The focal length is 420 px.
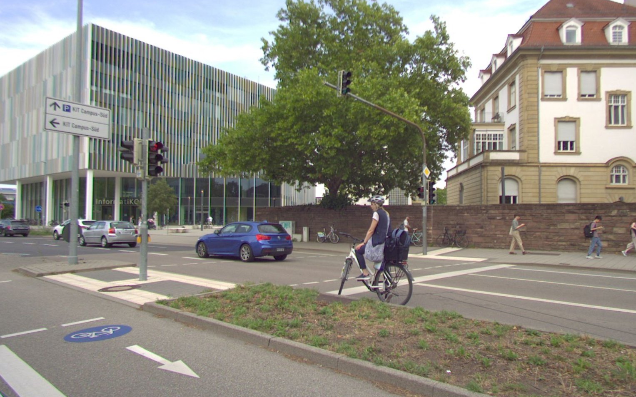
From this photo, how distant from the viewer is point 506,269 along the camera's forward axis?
534 inches

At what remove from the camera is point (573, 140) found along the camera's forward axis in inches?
1295

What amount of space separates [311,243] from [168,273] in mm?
4976

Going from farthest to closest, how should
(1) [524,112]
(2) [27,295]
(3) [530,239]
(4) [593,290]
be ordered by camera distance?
(1) [524,112] > (3) [530,239] > (4) [593,290] > (2) [27,295]

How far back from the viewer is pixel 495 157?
109 feet

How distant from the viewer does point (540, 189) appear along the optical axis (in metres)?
32.7

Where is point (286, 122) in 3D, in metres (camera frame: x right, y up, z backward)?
(-1.65, 3.97, -22.51)

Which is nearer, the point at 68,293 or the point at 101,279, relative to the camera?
the point at 68,293

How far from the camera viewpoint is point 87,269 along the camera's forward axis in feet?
38.0

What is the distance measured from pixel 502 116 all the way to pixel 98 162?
53247mm

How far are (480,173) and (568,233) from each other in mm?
15438

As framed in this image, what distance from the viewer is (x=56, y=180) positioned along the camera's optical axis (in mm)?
74687

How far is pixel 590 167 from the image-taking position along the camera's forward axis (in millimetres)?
32320

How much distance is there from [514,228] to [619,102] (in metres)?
23.5

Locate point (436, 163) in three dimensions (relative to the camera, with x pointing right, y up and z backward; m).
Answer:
(8.37, 2.40, -28.86)

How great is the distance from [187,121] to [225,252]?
2428 inches

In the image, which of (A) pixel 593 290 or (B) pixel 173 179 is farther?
(B) pixel 173 179

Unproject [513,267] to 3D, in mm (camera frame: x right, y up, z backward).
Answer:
(6888, -2355, -14231)

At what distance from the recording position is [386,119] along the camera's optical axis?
64.1 feet

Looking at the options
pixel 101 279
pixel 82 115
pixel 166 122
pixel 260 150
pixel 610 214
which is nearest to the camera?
pixel 101 279

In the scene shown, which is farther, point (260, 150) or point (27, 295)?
point (260, 150)

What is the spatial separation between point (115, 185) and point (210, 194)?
15435 mm

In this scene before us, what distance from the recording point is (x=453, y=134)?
26.4 meters
